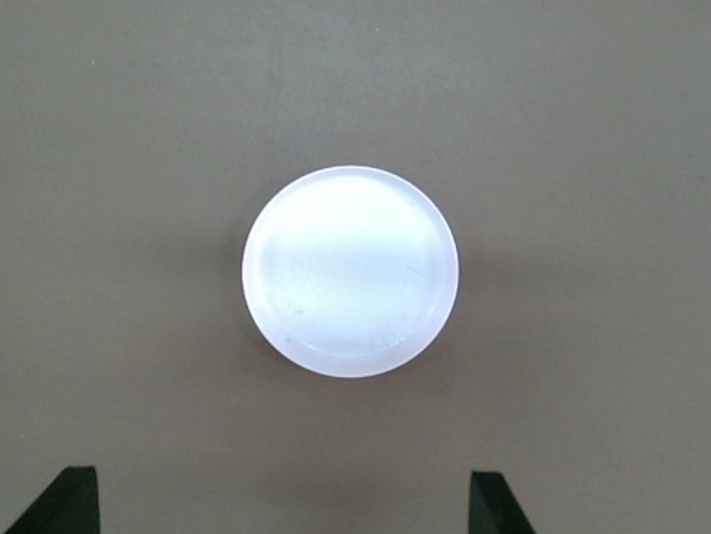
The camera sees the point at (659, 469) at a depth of 59.4 cm.
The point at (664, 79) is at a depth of 53.4 cm.
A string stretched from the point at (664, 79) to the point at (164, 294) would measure 46.6 cm.
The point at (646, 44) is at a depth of 52.8 cm.
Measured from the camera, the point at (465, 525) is 60.0 cm away.
